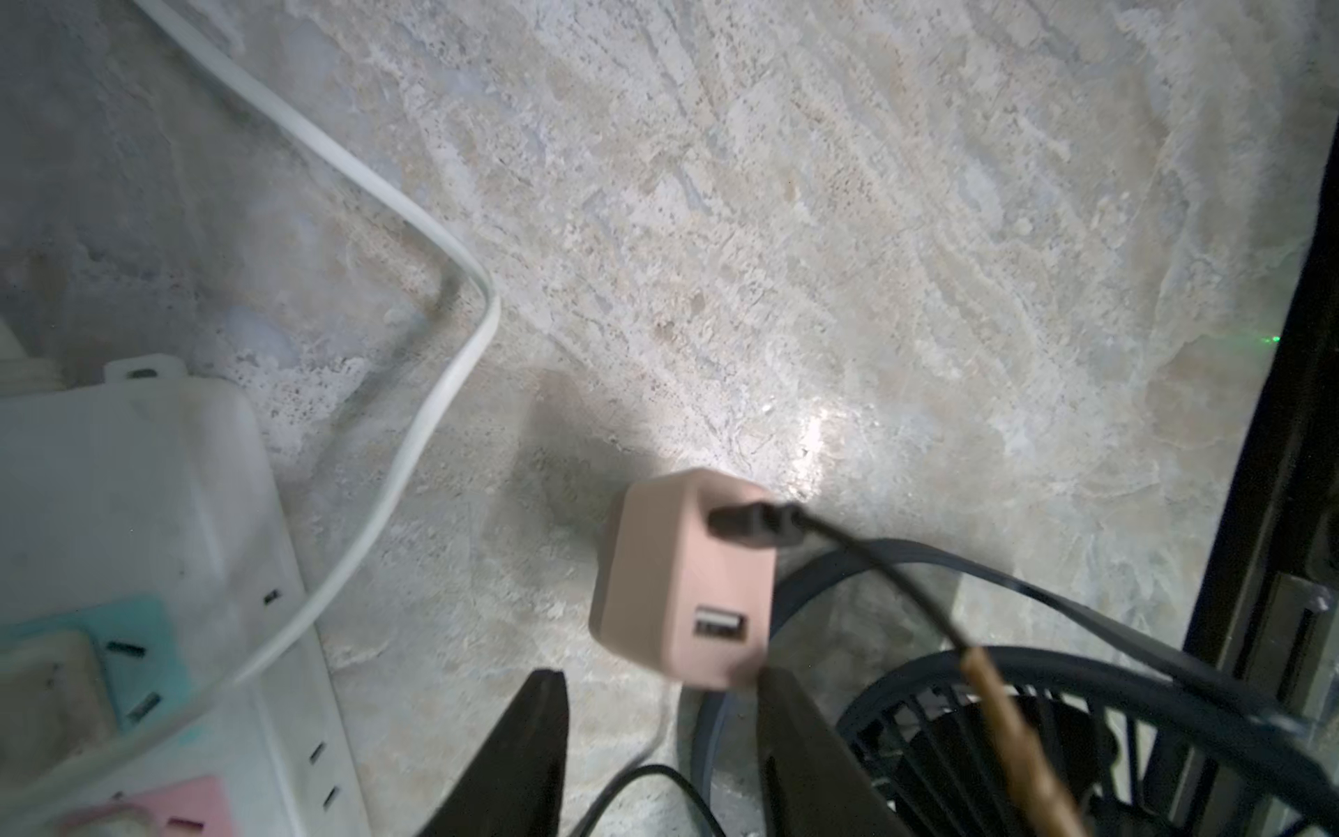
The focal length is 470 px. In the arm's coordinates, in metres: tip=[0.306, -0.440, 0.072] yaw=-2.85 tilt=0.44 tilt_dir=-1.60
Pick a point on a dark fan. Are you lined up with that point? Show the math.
Dark fan: pixel (936, 730)
Going straight down, the gripper lands at: (635, 573)
Offset right in the image ≈ 0.078 m
Offset up in the image ≈ -0.030 m
Image right, in the arm's axes = (cos(yaw), sin(yaw)) = (cos(-2.85), sin(-2.85)) = (-0.958, -0.287)
Image up, in the arm's axes = (-sin(yaw), cos(yaw)) = (0.287, -0.958)
Move = offset right × image right + offset up × image up = 0.078 × (-0.958, -0.287) + (-0.030) × (0.287, -0.958) = (-0.083, 0.006) m
Goal = tip + move = (0.306, -0.440) + (-0.083, 0.006) = (0.223, -0.434) m
Distance to move = √((-0.083)² + 0.006²) = 0.083 m
Lined up (within 0.02 m)? 0.083 ≥ 0.02, so no
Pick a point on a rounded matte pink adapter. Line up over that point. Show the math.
Rounded matte pink adapter: pixel (674, 580)
Going straight down, the gripper lands at: (635, 573)
Offset right in the image ≈ 0.003 m
Offset up in the image ≈ 0.021 m
Image right, in the arm's axes = (cos(yaw), sin(yaw)) = (cos(-2.85), sin(-2.85)) = (-0.958, -0.287)
Image up, in the arm's axes = (-sin(yaw), cos(yaw)) = (0.287, -0.958)
Move = offset right × image right + offset up × image up = 0.003 × (-0.958, -0.287) + 0.021 × (0.287, -0.958) = (0.003, -0.021) m
Goal = tip + move = (0.306, -0.440) + (0.003, -0.021) = (0.309, -0.461) m
Distance to move = √(0.003² + (-0.021)²) = 0.021 m
Lined up to begin with (within 0.02 m)? 0.021 ≥ 0.02, so no
